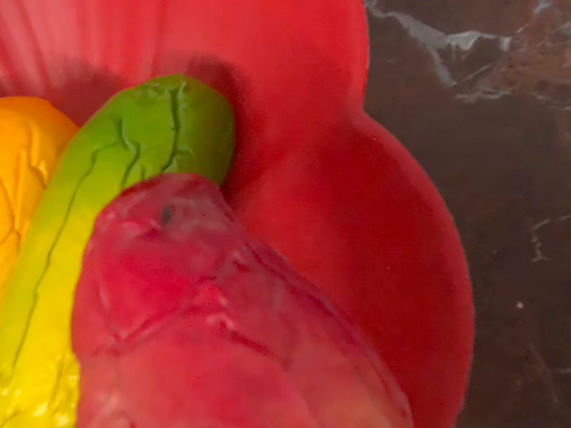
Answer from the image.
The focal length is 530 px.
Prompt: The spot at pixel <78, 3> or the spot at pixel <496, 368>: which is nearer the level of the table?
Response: the spot at pixel <496, 368>

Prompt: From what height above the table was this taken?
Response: 6.8 inches

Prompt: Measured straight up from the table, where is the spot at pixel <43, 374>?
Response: 2.0 inches

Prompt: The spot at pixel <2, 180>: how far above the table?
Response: 1.7 inches

